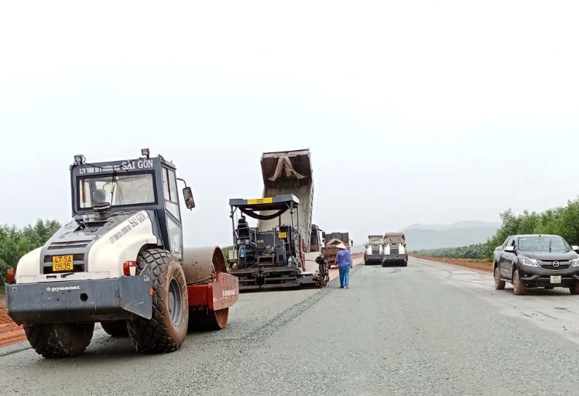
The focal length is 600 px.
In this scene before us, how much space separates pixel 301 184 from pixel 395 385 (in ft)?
58.2

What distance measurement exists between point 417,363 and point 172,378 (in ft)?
9.35

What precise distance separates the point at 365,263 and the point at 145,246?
124 ft

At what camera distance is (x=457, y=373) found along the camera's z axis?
6.55m

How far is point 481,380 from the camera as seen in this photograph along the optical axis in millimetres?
6171

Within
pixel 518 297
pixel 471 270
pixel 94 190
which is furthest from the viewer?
pixel 471 270

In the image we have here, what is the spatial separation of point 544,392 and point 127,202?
630 centimetres

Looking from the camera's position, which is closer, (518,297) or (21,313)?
(21,313)

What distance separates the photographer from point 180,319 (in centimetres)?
868

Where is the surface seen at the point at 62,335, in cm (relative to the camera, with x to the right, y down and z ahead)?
(-314, 190, 823)

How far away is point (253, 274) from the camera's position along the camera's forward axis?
2045 centimetres

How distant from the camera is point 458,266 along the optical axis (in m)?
41.2

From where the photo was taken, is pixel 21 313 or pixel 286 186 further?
pixel 286 186

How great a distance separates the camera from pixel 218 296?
9960 millimetres

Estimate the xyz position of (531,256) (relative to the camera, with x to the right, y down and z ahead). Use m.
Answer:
(6.35, 1.54, 15.98)

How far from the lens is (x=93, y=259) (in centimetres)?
736

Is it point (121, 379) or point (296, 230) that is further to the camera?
point (296, 230)

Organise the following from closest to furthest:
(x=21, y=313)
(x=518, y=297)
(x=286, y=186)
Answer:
1. (x=21, y=313)
2. (x=518, y=297)
3. (x=286, y=186)

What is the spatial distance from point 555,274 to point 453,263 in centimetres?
3652

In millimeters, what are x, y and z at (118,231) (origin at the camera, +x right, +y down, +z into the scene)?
(-2258, 443, 7857)

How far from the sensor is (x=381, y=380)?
6286 mm

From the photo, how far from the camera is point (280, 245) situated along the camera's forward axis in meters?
20.8

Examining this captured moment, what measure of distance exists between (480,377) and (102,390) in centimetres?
394
